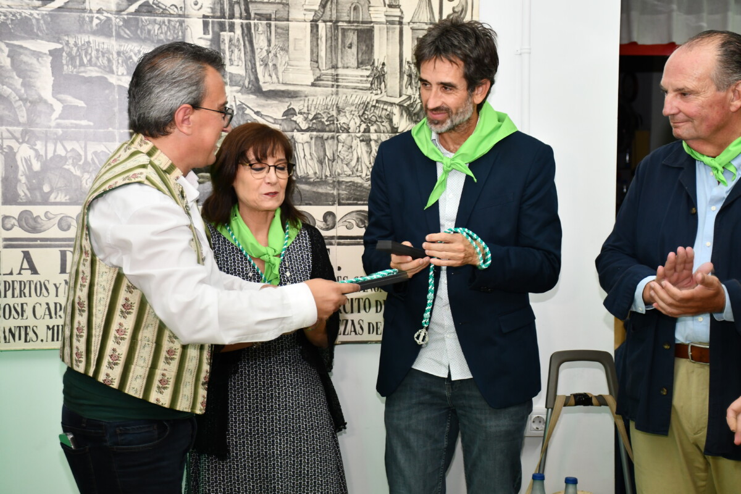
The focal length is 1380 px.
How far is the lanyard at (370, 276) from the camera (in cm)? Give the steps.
Opposite edges: (341, 282), (397, 269)
True size: about 12.3 cm
Size in the image = sqrt((397 - 341)^2 + (282 - 269)^2) = 57 px
Depth = focal length * true size / size in the image = 1380 * 12.3 / 57 = 297.8 cm
